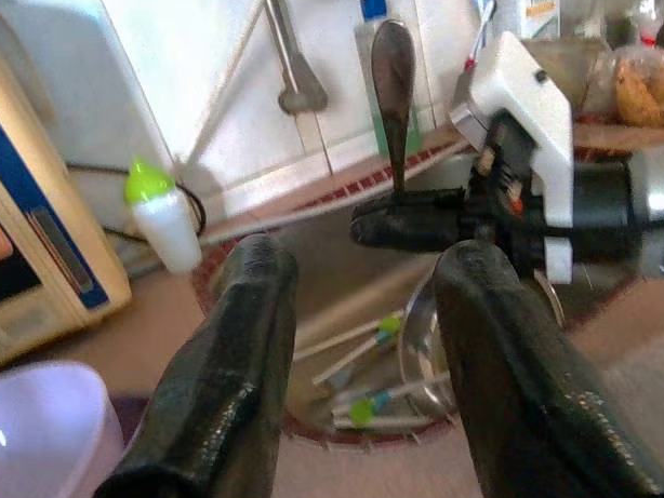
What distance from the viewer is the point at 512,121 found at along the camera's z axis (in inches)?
6.46

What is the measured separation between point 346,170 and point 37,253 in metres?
0.382

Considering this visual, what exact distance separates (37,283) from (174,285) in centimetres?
11.7

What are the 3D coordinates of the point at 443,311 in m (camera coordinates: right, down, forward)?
(0.025, 0.014, 0.097)

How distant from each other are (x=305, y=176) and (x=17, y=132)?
0.339 meters

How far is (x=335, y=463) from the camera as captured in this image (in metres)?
0.211

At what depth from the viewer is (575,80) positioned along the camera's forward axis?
522 mm

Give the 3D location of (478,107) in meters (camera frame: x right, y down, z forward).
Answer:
(0.056, -0.054, 0.166)

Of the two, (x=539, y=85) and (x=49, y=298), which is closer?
(x=539, y=85)

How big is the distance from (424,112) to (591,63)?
8.72 inches

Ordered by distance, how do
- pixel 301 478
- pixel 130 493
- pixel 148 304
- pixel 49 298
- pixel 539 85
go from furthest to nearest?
pixel 148 304 > pixel 49 298 > pixel 301 478 > pixel 539 85 > pixel 130 493

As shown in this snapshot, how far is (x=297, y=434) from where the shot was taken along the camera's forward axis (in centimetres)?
23.1

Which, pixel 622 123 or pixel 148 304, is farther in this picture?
pixel 622 123

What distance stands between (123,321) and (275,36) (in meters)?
0.351

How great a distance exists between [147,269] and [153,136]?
14.9cm

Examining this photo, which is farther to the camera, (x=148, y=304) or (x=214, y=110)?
(x=214, y=110)

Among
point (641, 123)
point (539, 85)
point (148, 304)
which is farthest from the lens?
point (641, 123)

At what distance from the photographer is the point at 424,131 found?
2.156ft

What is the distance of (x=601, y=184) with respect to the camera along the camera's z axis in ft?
0.593

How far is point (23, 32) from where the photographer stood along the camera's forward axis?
0.406m

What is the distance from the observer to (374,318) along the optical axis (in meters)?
0.515

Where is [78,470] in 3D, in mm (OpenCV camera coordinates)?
(-91, 79, 155)

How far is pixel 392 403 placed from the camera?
386 mm
